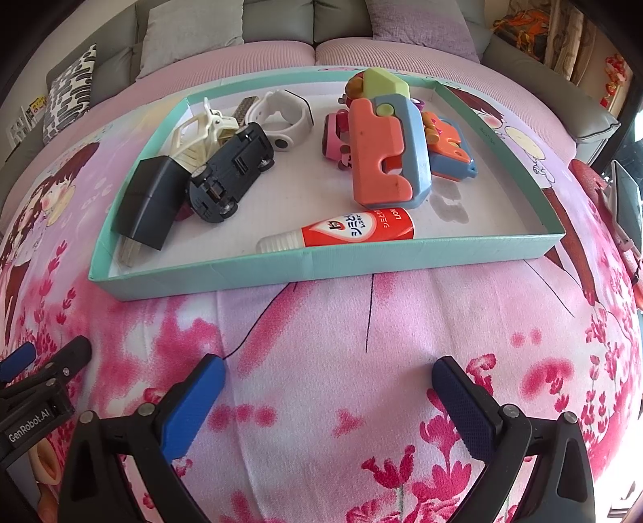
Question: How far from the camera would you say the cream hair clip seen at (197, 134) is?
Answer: Approx. 14.4 cm.

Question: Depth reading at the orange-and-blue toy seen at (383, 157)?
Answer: Approx. 12.0 cm.

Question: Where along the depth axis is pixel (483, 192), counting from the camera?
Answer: Approx. 15.3 cm.

